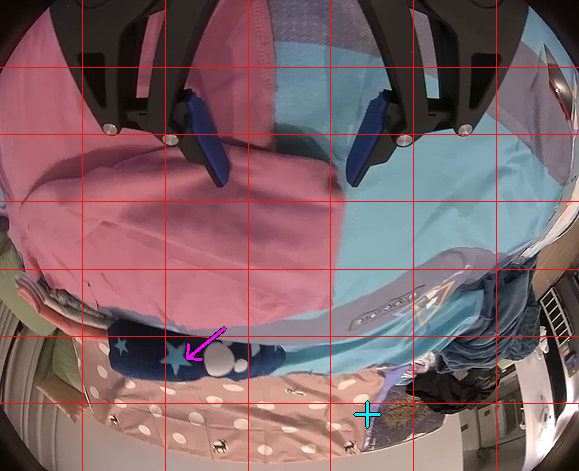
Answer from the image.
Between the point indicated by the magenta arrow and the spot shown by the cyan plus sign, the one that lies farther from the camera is the spot shown by the cyan plus sign.
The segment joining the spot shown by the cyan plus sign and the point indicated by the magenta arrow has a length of 88.4 cm.
